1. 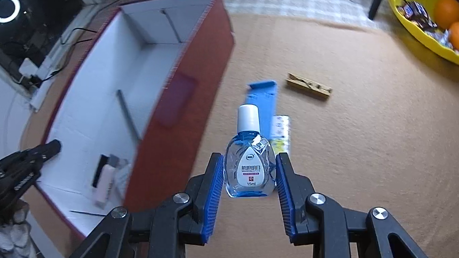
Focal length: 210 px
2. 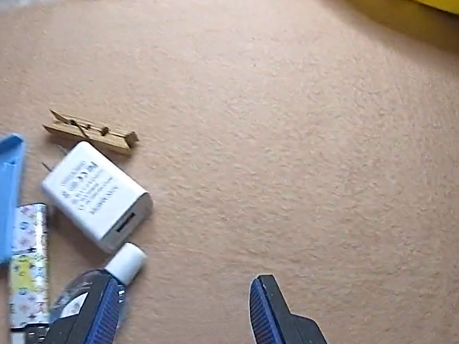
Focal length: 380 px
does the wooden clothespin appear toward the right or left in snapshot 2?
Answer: Left.
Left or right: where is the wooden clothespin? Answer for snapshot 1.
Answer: Right.
